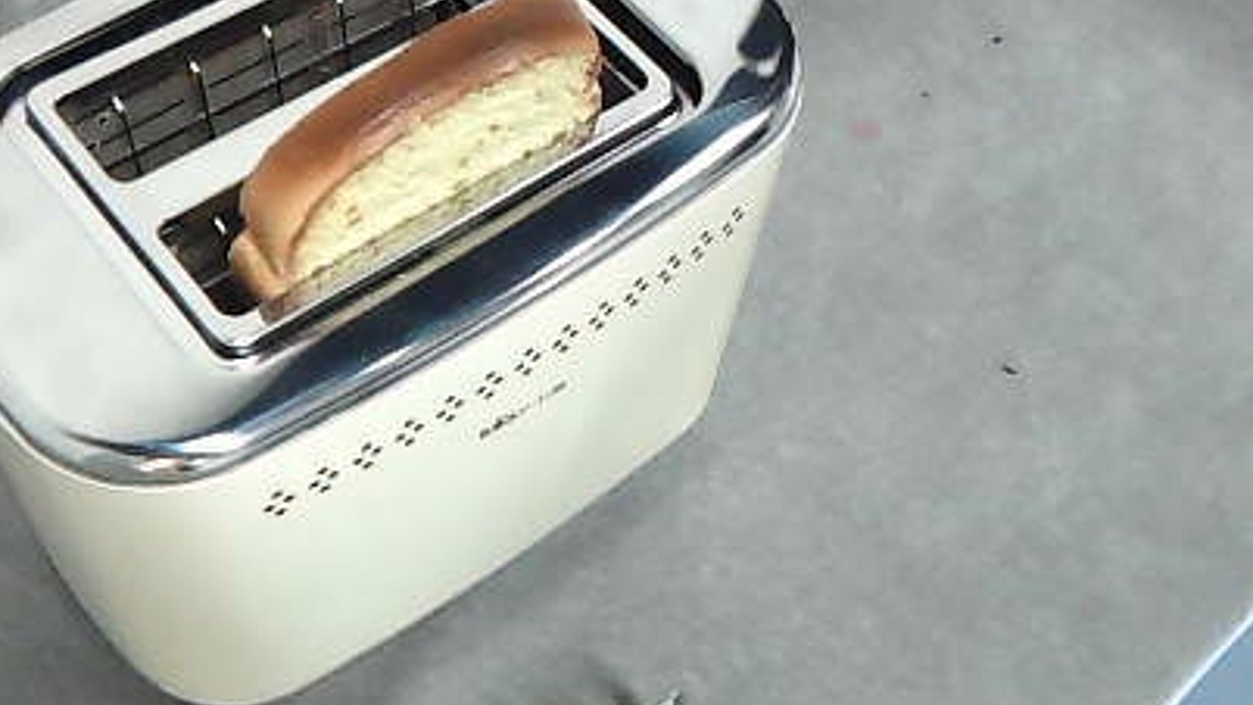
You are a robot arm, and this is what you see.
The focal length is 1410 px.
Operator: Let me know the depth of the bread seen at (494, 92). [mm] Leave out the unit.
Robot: 349
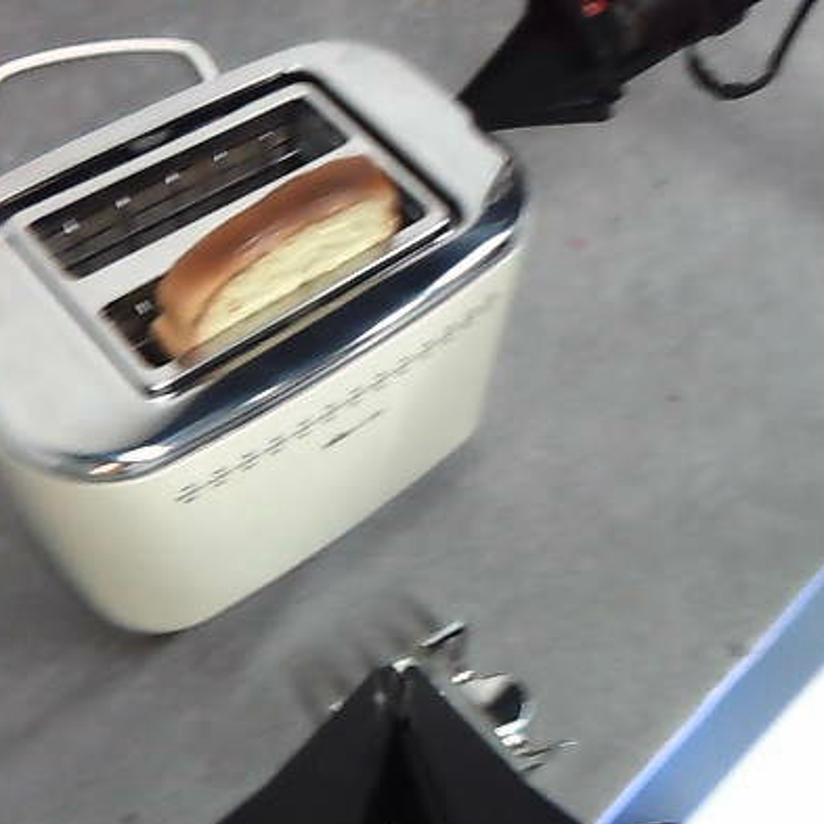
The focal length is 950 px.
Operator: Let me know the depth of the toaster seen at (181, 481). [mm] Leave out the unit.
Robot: 357
